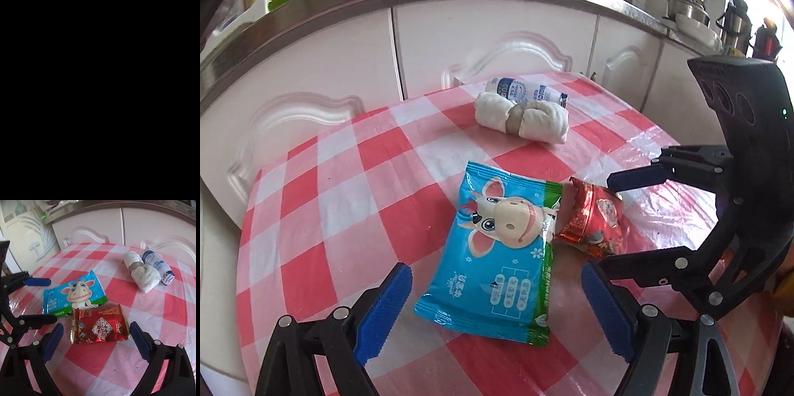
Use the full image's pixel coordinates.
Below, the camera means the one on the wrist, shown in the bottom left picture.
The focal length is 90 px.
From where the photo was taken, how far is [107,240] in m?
0.310

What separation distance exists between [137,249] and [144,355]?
30.0cm

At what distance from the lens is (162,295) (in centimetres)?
13.9

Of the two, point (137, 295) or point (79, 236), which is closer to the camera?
point (137, 295)

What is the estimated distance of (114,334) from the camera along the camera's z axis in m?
0.110

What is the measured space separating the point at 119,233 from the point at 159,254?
0.507ft

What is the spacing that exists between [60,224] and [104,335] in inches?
20.40

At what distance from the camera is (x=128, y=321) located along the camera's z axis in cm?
12.7

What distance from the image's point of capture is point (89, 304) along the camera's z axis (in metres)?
0.142

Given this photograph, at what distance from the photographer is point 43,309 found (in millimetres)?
150

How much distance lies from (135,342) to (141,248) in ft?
0.976

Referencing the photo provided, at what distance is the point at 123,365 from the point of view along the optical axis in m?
0.091

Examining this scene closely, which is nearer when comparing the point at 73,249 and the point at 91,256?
the point at 91,256

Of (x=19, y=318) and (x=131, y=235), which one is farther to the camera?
(x=131, y=235)

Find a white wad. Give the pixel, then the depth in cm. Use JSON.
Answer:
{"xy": [142, 274], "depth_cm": 13.6}

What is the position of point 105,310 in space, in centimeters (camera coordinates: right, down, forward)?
(1.0, 1.7, 12.4)

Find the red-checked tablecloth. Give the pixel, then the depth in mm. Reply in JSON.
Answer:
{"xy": [173, 314], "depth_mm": 113}

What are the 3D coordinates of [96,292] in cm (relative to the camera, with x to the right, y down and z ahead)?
(-0.3, -1.0, 15.6)

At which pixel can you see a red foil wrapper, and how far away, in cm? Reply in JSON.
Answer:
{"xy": [100, 325], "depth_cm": 11.4}

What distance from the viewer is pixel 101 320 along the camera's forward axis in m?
0.116

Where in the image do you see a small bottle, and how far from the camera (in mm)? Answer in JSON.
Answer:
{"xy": [157, 267], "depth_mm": 139}
